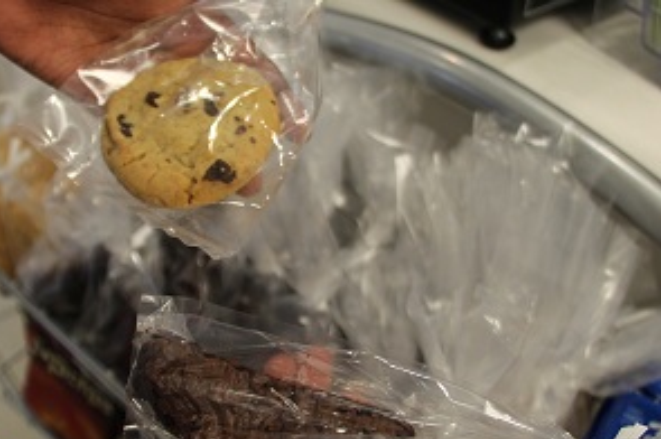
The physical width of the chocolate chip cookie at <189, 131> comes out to 83 mm.
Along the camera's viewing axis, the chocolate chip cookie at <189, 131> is 583 mm out.
